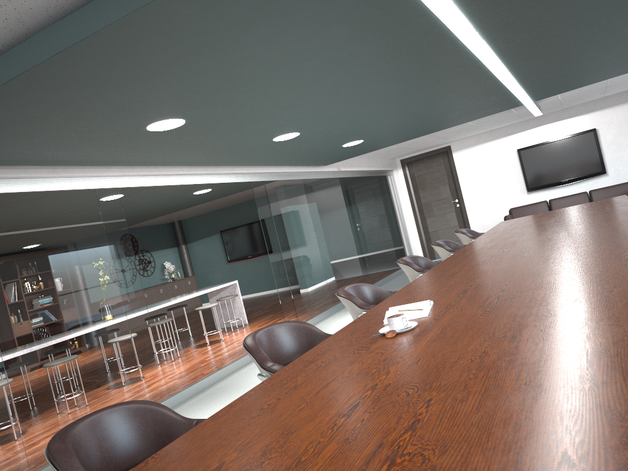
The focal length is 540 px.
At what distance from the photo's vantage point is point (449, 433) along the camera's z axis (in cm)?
102

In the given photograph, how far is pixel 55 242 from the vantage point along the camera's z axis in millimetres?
3873

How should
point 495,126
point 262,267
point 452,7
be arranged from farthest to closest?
point 262,267 > point 495,126 > point 452,7

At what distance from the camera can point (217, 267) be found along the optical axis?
13.3 metres

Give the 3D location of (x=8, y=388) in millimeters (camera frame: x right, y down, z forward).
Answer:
(-1893, 947, 3367)

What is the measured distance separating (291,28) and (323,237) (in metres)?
5.31

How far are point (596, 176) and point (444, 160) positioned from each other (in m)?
2.67

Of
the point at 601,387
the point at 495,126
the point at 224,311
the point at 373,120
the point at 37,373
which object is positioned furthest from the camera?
the point at 495,126

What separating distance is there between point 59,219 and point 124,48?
7.08 feet

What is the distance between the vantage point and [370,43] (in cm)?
288

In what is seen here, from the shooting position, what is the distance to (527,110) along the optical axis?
27.8ft

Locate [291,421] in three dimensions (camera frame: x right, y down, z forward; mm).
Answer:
(-55, 445, 1304)

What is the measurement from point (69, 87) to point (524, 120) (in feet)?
29.4

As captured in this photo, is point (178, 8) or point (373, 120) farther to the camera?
point (373, 120)

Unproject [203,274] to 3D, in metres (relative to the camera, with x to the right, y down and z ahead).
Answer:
(-2.74, 0.97, 13.53)

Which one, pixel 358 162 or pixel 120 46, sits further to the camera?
pixel 358 162

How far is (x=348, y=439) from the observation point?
3.63 feet

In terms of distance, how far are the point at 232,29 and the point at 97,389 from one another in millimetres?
2849

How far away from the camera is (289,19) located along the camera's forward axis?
230cm

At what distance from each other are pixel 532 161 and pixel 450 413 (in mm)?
9568

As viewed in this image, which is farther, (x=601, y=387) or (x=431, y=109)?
(x=431, y=109)

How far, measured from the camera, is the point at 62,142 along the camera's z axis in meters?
3.32

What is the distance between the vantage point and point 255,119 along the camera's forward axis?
3.96 m
